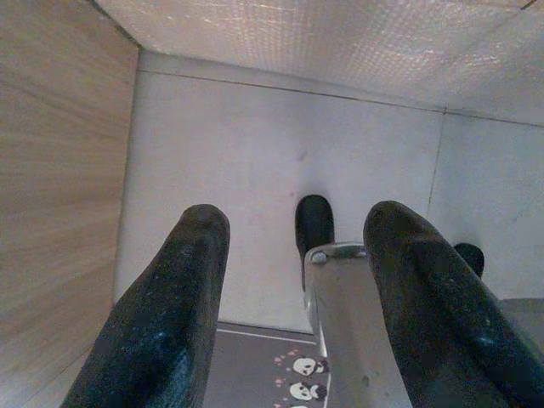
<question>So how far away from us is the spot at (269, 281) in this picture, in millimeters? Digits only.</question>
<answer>646</answer>
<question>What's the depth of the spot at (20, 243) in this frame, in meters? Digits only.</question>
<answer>0.384</answer>
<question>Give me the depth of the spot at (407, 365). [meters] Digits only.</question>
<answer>0.074</answer>
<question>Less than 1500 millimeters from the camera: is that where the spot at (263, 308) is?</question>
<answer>Yes</answer>
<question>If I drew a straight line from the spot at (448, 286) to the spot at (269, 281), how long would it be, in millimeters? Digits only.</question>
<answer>598</answer>
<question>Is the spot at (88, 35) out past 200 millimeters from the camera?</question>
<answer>Yes</answer>
